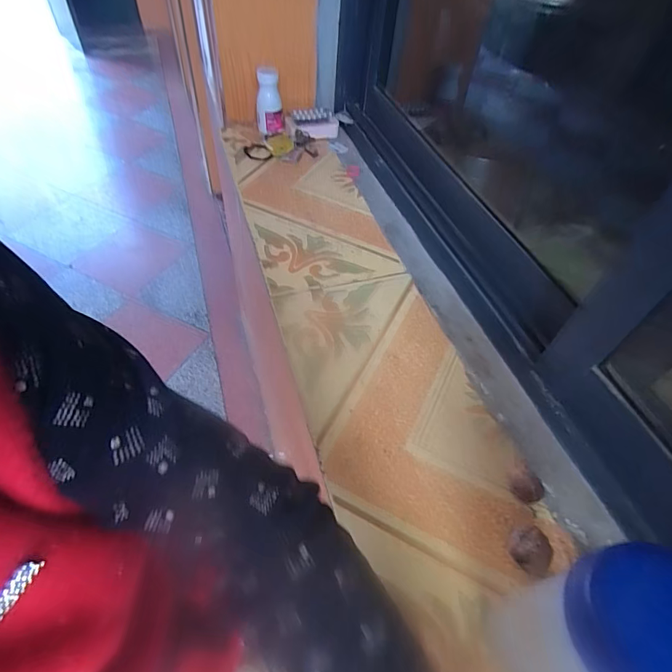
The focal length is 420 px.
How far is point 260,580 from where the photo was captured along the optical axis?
22.6 cm

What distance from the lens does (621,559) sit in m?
0.23

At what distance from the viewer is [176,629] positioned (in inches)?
12.38

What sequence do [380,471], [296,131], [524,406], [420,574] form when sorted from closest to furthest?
[420,574], [380,471], [524,406], [296,131]

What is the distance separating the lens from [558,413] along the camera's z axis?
1.528 feet

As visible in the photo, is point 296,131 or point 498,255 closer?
point 498,255

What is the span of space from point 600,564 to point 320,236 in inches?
21.85

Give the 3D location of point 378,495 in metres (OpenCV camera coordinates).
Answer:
(0.042, 0.156, 0.412)

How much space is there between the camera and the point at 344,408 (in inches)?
18.46

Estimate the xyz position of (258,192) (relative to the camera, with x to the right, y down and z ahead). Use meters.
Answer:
(-0.137, -0.252, 0.737)

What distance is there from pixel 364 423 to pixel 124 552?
0.27 m

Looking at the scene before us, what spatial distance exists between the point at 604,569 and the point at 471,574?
17.1 centimetres

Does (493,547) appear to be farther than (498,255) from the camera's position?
No

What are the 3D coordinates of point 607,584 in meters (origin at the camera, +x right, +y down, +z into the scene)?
(0.146, 0.134, 0.225)

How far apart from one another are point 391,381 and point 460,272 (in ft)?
0.72

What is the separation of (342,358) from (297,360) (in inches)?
2.17

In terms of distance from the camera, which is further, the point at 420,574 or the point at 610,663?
the point at 420,574

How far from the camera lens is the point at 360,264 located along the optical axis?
24.94 inches

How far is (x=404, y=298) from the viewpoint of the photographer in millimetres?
585

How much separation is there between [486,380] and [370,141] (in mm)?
593

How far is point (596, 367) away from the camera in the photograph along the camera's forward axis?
40.8 cm

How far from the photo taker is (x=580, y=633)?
0.740ft

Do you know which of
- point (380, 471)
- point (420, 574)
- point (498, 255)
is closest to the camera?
point (420, 574)
